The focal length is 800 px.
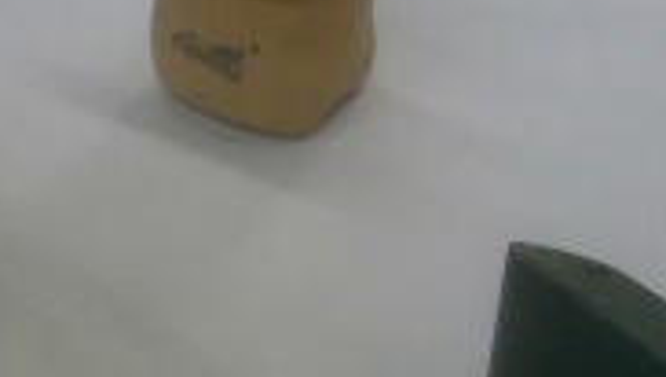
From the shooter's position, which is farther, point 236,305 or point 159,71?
point 159,71

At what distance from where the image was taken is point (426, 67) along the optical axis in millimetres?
341

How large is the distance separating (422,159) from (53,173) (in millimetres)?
134

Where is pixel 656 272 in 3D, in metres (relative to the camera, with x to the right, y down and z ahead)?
(0.093, 0.026, 0.261)

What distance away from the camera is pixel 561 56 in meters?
0.350

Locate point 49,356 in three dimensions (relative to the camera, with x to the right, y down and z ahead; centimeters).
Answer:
(-8.3, 5.0, 22.3)

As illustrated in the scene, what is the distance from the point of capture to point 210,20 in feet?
0.913

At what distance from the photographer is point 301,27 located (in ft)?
0.897

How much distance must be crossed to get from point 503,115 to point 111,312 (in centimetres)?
16.5

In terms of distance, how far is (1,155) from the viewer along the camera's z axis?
0.292m

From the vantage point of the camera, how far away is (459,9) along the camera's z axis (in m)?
0.377

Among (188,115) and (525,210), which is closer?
(525,210)

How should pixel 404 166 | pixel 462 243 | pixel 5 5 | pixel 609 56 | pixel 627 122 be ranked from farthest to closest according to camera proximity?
1. pixel 5 5
2. pixel 609 56
3. pixel 627 122
4. pixel 404 166
5. pixel 462 243

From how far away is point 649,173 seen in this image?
29.5 centimetres

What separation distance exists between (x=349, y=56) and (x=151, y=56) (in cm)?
8.0

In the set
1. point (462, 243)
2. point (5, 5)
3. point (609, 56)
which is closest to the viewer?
point (462, 243)

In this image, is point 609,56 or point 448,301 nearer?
point 448,301

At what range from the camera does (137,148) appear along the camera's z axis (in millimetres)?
297

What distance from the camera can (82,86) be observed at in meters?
0.328

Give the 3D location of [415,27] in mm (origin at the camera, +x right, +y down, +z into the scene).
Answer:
(33, -69, 365)

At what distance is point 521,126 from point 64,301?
17.7 centimetres

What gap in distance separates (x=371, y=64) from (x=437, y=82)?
0.030 metres
